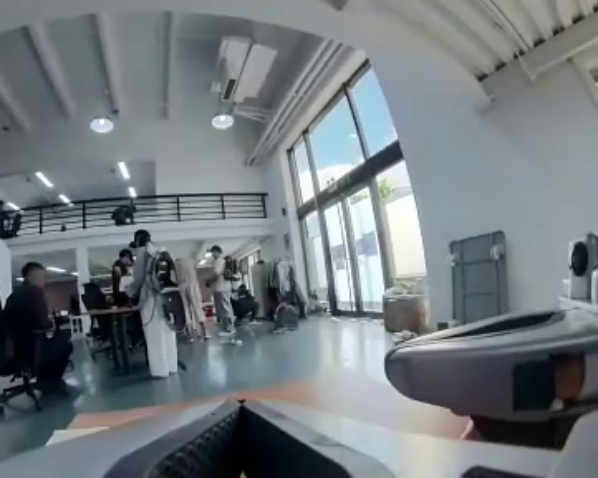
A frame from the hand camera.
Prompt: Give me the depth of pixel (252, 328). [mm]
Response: That's 4839 millimetres.

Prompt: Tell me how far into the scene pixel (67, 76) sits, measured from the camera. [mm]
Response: Around 3837 millimetres.

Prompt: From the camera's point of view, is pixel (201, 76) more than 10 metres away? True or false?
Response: false

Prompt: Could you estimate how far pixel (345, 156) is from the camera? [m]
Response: Estimated at 5.189 metres.

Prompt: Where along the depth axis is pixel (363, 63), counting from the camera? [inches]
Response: About 175.1 inches from the camera.

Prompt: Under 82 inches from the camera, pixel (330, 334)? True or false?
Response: false

